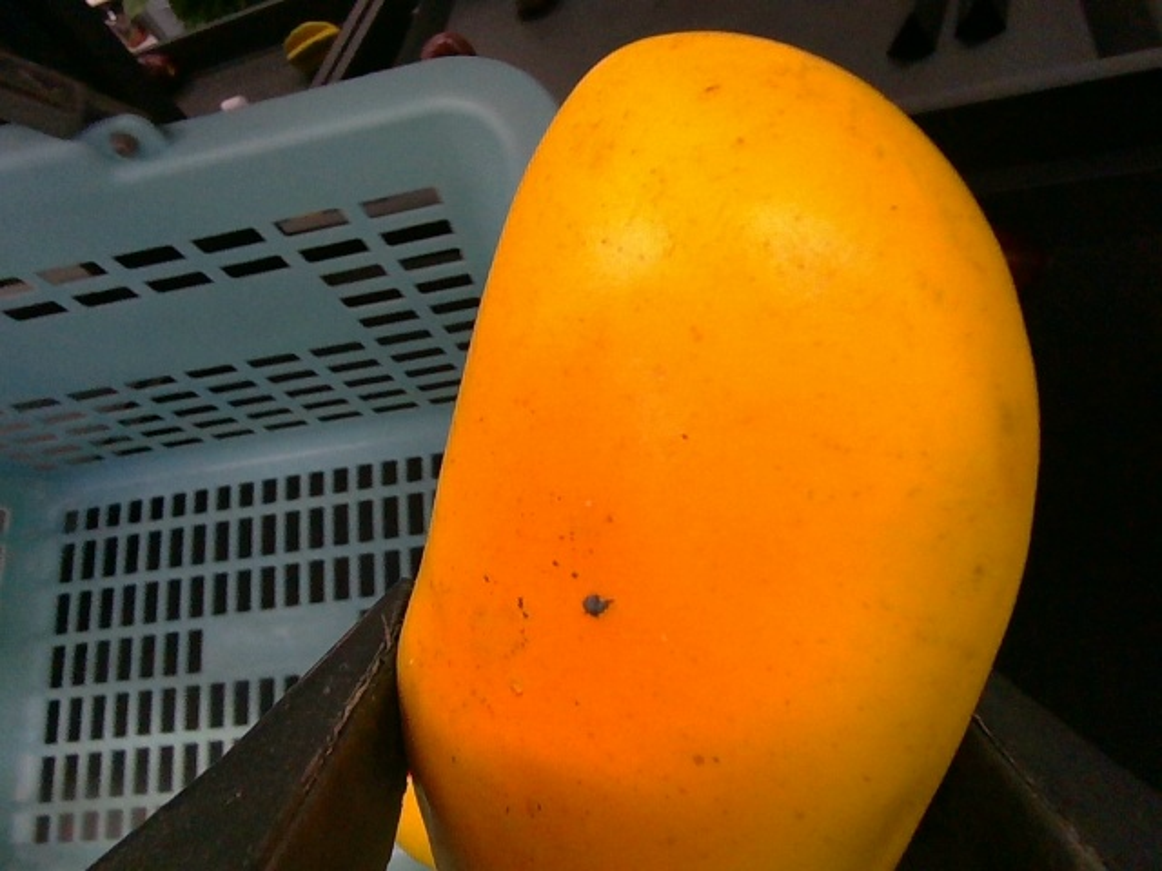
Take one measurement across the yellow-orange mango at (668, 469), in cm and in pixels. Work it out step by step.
Physical size ≈ 5.7 cm
Opposite edges: (454, 420), (1025, 553)
Size in the image = √((1025 - 454)² + (553 - 420)²) = 586 px
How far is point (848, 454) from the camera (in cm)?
6.0
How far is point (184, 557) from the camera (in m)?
0.382
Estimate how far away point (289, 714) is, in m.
0.070
